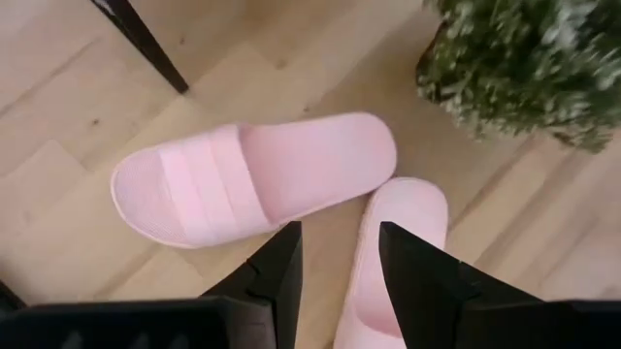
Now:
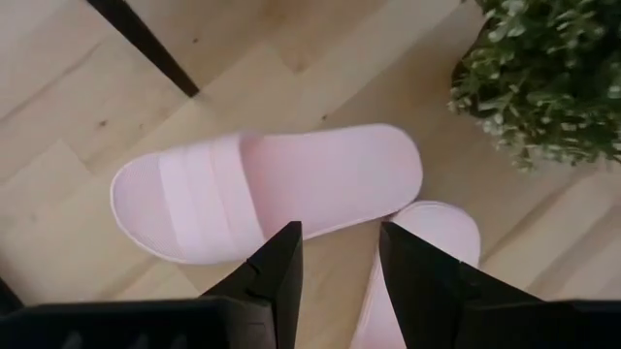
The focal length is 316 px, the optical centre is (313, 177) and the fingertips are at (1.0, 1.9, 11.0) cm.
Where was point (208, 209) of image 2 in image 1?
[212, 195]
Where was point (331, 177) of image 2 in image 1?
[318, 161]
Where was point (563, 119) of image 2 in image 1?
[506, 99]
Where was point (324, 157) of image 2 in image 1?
[310, 144]
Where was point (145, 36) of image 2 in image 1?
[144, 34]
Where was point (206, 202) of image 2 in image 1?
[209, 189]
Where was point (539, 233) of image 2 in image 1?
[495, 199]
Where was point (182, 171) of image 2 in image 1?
[184, 162]
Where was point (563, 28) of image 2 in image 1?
[501, 27]
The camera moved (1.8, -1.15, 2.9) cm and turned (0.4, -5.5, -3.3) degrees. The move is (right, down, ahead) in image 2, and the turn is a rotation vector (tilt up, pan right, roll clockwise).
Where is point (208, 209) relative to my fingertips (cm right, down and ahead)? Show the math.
Match in image 1: (212, 195)
Lens distortion: small
With the camera's turn undone = (212, 195) rotated by (-0.4, 5.5, 3.3) degrees = (244, 192)
Parallax in x = 244 - 208 = 36 px
Pixels from centre = 244 - 313 = -69 px
Depth = (focal length · move right - pixels from centre · move ahead) / parallax = (316 · 1.8 - (-69) · 2.9) / 36 = (568.8 - (-200.1)) / 36 = 768.9 / 36 = 21.4 cm
Right of the camera = (x - centre x) · depth / focal length = (208 - 313) · 21.4 / 316 = -7.1 cm
Down from the camera = (y - centre y) · depth / focal length = (209 - 177) · 21.4 / 316 = 2.2 cm
Offset = (right, down, depth) - fingertips = (-7.1, 2.2, 21.4) - (1.0, 1.9, 11.0) = (-8.1, 0.3, 10.4) cm
Between the fingers? no
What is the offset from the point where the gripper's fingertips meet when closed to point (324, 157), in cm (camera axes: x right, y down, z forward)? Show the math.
Match in image 1: (310, 144)
Lens distortion: small
With the camera's turn undone = (310, 144) rotated by (-0.4, 5.5, 3.3) degrees = (342, 147)
Parallax in x = 342 - 324 = 18 px
Pixels from centre = 342 - 313 = 29 px
Depth = (focal length · move right - pixels from centre · move ahead) / parallax = (316 · 1.8 - 29 · 2.9) / 18 = (568.8 - 84.1) / 18 = 484.7 / 18 = 26.9 cm
Right of the camera = (x - centre x) · depth / focal length = (324 - 313) · 26.9 / 316 = 0.9 cm
Down from the camera = (y - centre y) · depth / focal length = (157 - 177) · 26.9 / 316 = -1.7 cm
Offset = (right, down, depth) - fingertips = (0.9, -1.7, 26.9) - (1.0, 1.9, 11.0) = (-0.1, -3.6, 15.9) cm
Between the fingers? no
